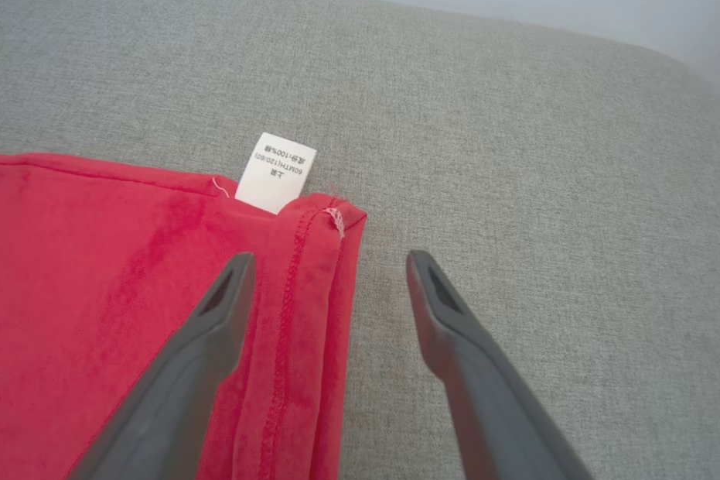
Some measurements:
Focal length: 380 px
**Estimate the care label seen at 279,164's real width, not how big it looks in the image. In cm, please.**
2.6 cm.

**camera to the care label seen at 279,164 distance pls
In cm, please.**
16.7 cm.

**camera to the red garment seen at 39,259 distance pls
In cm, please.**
15.0 cm.

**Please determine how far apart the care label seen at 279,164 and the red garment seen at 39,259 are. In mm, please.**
105 mm.

